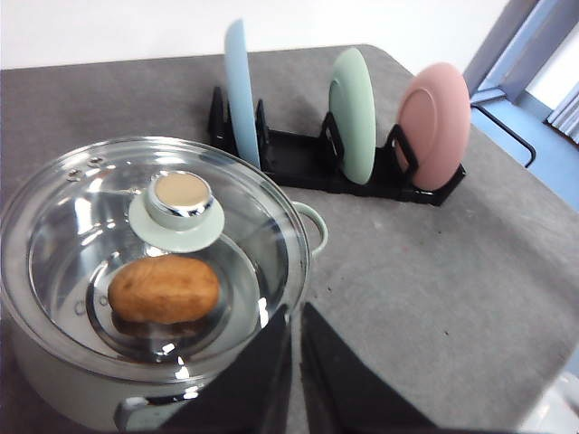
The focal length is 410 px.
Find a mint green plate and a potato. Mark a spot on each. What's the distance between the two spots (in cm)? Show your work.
Mint green plate: pixel (350, 88), depth ≈ 52.8 cm
Potato: pixel (169, 288), depth ≈ 35.7 cm
Gap in the image plane ≈ 28.9 cm
Depth gap = 52.8 - 35.7 = 17.1 cm
Total distance = sqrt(gap in the image plane^2 + depth gap^2) = sqrt(28.9^2 + 17.1^2) = 33.6 cm
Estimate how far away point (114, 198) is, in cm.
38.8
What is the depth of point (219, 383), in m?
0.08
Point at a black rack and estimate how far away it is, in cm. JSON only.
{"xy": [296, 160], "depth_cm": 67.9}
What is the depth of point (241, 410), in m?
0.08
